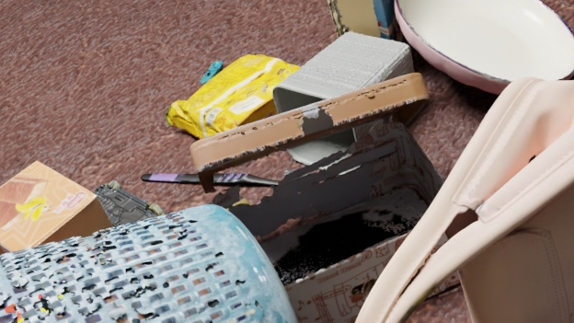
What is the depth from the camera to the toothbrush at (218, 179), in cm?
79.8
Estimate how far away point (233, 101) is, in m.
0.844
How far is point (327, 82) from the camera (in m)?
0.750
